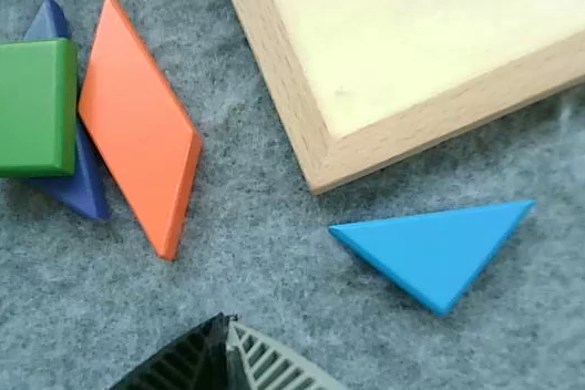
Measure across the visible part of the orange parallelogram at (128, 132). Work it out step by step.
Real size ≈ 2.5 cm
Edges: (98, 150), (180, 103)
Apparent size = √((180 − 98)² + (150 − 103)²) = 95 px
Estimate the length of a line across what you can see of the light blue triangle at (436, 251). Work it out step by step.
Real size ≈ 2.3 cm
Edges: (431, 213), (444, 313)
Apparent size = √((444 − 431)² + (313 − 213)²) = 101 px
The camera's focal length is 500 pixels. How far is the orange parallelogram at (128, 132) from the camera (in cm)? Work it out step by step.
Distance = focal length × real size ÷ apparent size = 500 × 2.5 ÷ 95 = 13.2 cm
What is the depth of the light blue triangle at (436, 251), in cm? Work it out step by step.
Distance = focal length × real size ÷ apparent size = 500 × 2.3 ÷ 101 = 11.4 cm
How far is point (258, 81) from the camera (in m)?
0.13
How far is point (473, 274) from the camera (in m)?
0.11
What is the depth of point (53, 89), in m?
0.13
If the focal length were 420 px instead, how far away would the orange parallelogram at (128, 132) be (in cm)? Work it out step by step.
Distance = focal length × real size ÷ apparent size = 420 × 2.5 ÷ 95 = 11.1 cm
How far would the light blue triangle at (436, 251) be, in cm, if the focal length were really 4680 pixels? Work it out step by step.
Distance = focal length × real size ÷ apparent size = 4680 × 2.3 ÷ 101 = 106.6 cm
